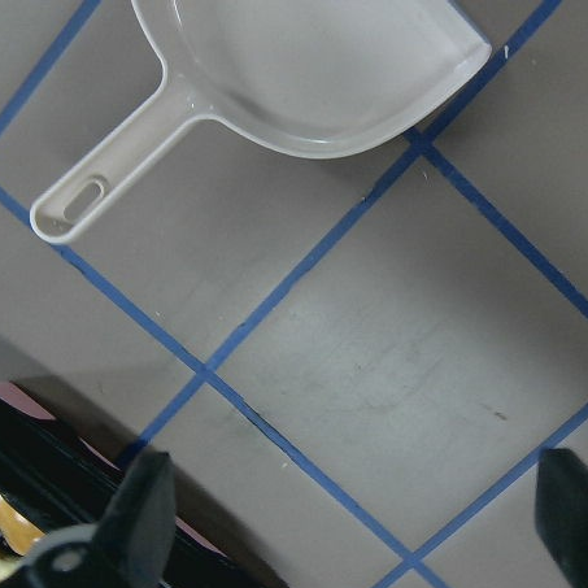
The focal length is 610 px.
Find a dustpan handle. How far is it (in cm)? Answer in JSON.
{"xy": [90, 187], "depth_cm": 38.0}
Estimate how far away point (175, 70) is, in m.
0.385
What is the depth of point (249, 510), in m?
0.502
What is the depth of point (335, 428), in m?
0.482
